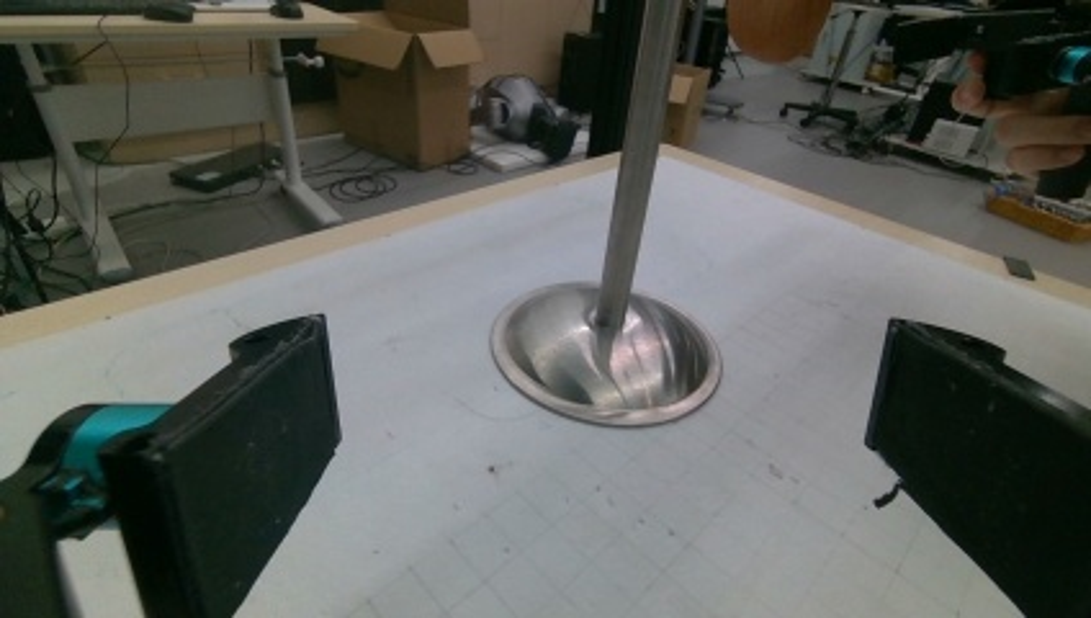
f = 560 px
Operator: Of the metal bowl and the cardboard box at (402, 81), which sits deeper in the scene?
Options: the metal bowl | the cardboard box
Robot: the cardboard box
